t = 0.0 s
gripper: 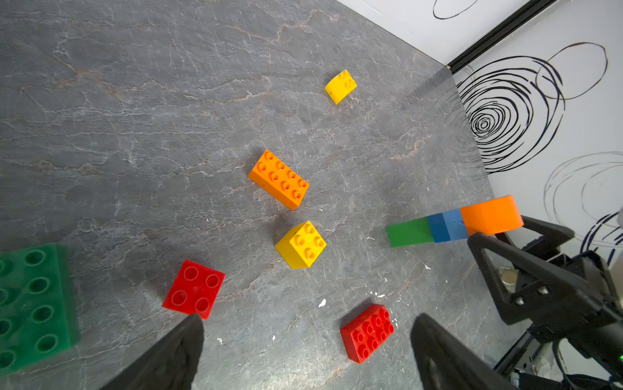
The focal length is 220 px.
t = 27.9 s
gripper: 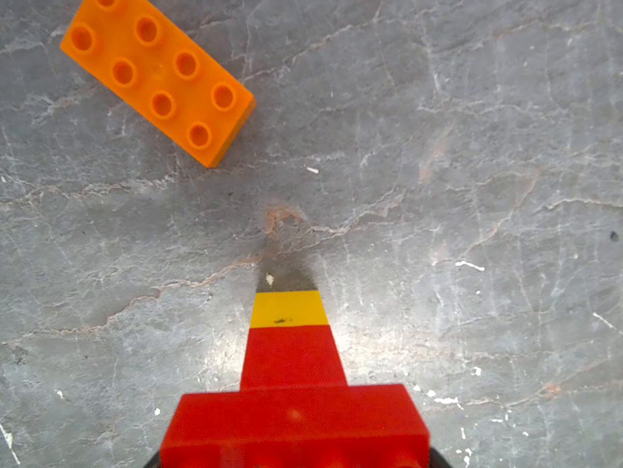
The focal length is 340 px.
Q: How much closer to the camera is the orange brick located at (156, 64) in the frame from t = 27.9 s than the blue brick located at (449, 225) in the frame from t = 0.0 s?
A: 12.1 cm
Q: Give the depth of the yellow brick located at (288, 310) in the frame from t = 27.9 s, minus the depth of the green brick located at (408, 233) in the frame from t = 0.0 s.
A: -15.2 cm
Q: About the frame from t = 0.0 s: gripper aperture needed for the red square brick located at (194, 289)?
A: ~3.1 cm
